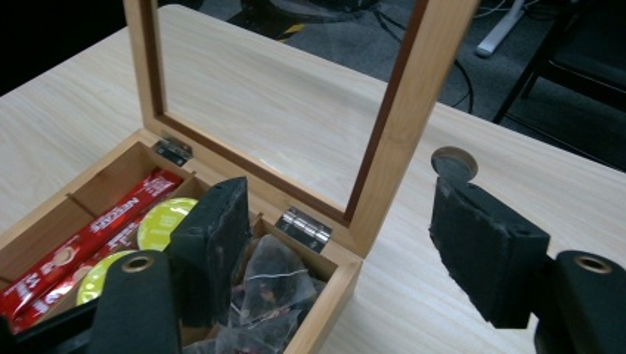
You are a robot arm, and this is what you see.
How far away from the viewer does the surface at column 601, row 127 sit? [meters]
It's about 1.221 m away.

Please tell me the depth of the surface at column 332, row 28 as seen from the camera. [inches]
Depth: 6.8 in.

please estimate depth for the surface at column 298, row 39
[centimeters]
The depth is 18.6 cm.

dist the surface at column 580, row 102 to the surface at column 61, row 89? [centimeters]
About 168.5 cm apart.

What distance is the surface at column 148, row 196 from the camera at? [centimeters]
26.8 cm from the camera.

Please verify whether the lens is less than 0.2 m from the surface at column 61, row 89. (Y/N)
N.

